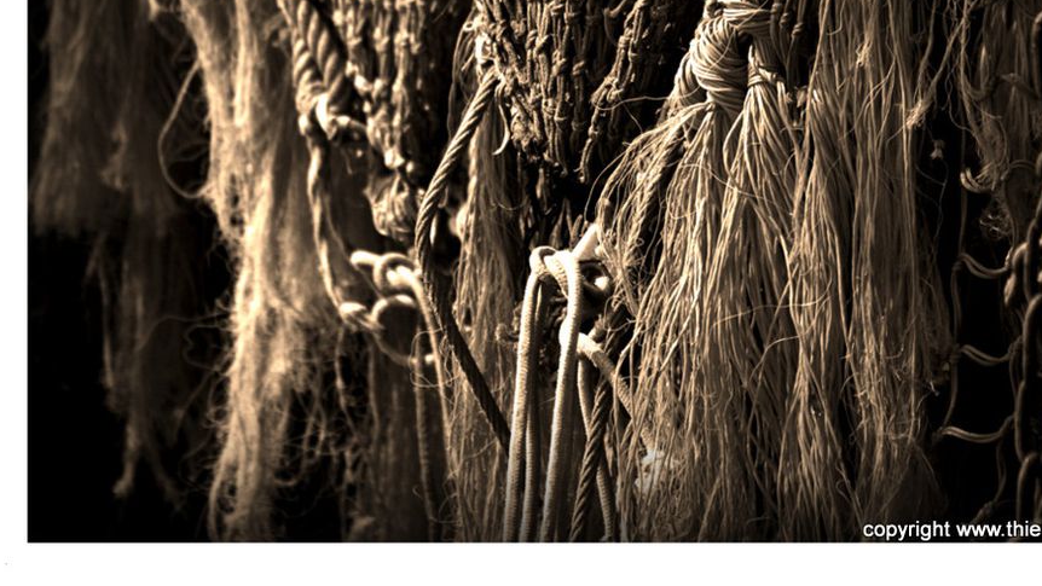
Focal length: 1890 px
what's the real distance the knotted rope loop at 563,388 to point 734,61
1.5 feet
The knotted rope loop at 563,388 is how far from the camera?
7.8 feet
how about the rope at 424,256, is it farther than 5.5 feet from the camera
Yes
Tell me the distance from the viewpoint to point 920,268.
7.5 feet
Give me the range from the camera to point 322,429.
8.5 feet
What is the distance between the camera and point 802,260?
7.5 feet
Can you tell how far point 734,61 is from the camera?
7.5 feet
